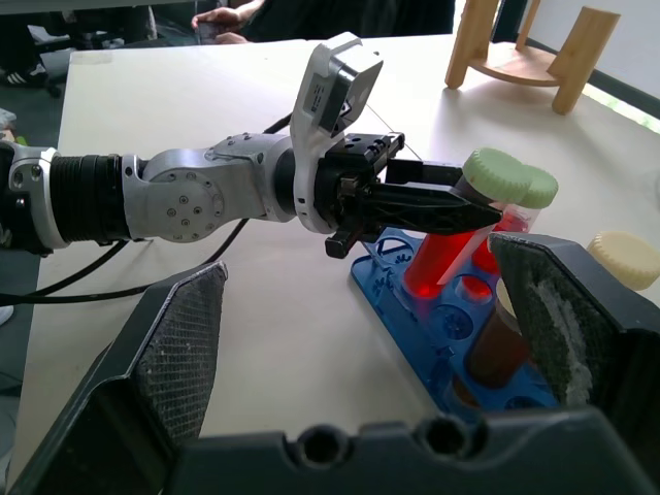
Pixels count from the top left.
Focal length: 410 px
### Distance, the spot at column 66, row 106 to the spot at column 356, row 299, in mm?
Approx. 421 mm.

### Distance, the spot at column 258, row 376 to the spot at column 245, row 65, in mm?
Approx. 537 mm.

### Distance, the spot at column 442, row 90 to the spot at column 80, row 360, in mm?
Approx. 593 mm.

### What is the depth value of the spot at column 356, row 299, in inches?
Approx. 12.3 in.

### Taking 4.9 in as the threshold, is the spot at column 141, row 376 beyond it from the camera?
No.

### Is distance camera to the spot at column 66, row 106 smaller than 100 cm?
Yes.

